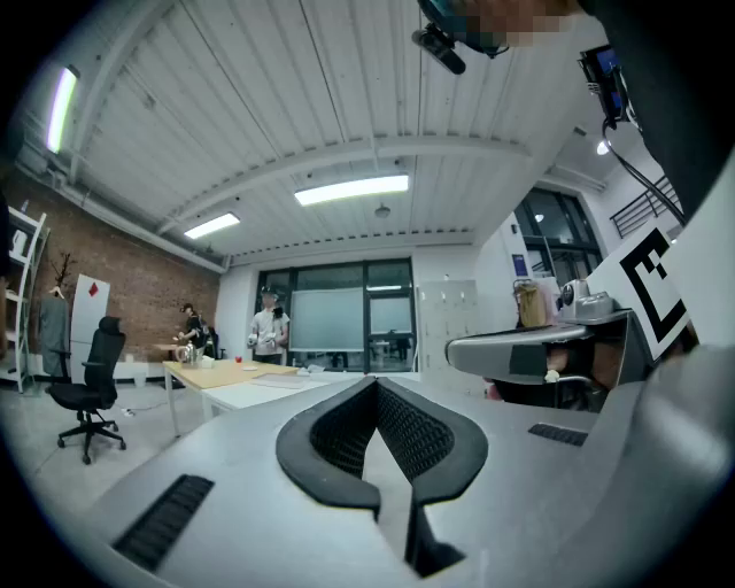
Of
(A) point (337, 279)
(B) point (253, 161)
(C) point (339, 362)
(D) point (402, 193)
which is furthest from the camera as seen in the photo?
(A) point (337, 279)

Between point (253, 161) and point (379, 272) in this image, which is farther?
point (379, 272)

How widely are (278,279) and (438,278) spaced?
134.85 inches

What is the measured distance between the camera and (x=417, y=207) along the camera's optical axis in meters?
2.397

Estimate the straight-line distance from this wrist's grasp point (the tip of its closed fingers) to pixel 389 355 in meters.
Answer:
3.208

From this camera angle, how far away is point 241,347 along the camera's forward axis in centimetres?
312.3

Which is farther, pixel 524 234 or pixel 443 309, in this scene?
pixel 524 234

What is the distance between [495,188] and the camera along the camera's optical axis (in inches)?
74.08

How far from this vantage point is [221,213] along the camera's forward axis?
2.089 metres

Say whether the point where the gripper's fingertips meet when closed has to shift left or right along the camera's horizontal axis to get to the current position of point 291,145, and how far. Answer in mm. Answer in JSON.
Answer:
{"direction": "left", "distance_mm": 812}

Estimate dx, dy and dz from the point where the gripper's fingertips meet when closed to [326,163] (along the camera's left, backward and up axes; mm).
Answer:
(445, -1312, 1290)

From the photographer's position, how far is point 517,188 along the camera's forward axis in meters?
1.628

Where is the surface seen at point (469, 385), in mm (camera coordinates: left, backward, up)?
(-1365, -2090, -1321)

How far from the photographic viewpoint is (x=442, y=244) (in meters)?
3.060

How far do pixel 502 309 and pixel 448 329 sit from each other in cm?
131.1

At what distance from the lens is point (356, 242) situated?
3.211 metres

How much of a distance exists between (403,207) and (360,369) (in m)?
2.875

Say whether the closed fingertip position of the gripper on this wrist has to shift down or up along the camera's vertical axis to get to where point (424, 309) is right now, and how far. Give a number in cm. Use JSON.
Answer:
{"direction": "down", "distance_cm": 20.2}

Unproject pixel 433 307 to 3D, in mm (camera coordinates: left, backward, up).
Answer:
(-885, -2422, -223)

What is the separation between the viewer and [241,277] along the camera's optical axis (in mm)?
3528

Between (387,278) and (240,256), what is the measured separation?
3.531 metres

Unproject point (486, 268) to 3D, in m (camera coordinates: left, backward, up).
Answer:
(-2.120, -2.878, 0.441)

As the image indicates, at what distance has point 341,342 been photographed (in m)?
3.241

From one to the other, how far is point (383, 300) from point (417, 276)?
80.4 cm

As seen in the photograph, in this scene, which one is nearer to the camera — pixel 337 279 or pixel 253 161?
pixel 253 161

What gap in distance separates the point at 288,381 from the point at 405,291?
2612mm

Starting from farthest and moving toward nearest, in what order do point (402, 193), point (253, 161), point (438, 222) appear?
point (438, 222), point (402, 193), point (253, 161)
